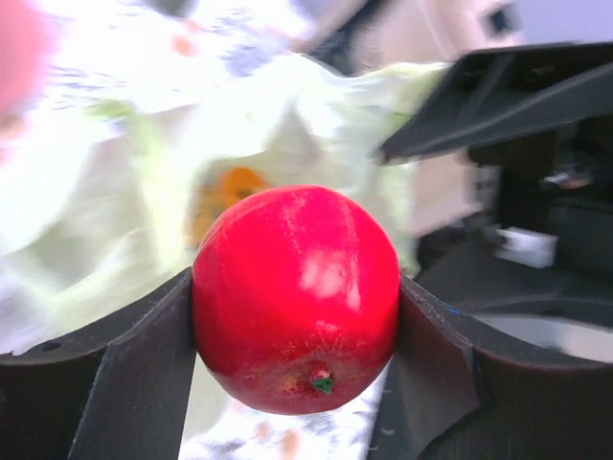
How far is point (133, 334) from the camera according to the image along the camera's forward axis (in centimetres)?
8.3

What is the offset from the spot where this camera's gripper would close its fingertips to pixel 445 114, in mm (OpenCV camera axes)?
(67, -71, 17)

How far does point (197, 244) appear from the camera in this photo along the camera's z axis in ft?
1.273

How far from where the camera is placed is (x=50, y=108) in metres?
0.359

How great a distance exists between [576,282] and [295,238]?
0.563 feet

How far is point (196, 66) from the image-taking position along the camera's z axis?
473 mm

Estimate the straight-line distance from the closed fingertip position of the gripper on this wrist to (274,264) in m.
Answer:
0.047

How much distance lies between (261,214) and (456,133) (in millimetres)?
91

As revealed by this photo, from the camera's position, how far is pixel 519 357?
66mm

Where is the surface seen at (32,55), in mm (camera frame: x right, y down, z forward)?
(-241, -161, 335)

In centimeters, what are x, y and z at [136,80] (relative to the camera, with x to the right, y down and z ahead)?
(-18.3, -17.2, 41.9)

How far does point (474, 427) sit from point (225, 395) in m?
0.363

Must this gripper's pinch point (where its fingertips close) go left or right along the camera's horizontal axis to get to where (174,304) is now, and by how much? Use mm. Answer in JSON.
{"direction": "left", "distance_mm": 34}

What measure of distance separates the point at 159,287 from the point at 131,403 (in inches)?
1.77

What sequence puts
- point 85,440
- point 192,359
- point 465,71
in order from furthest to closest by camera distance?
point 465,71 → point 192,359 → point 85,440

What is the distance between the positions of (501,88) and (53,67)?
0.405 m

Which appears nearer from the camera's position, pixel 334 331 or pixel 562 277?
pixel 334 331

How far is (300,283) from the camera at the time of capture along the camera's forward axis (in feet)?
0.331

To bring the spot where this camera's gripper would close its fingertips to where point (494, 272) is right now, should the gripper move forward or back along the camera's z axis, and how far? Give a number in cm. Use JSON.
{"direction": "forward", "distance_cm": 6.0}

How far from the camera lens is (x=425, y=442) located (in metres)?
0.098

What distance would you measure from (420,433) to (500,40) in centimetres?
56.0

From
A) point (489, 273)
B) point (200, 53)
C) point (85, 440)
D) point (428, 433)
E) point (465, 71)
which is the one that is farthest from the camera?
point (200, 53)

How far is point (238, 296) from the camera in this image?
10.3cm

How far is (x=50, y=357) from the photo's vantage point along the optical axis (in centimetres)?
6.3

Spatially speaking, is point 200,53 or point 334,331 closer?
point 334,331

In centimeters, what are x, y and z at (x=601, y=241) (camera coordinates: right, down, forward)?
(15.6, 0.4, 19.1)

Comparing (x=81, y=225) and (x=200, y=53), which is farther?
(x=200, y=53)
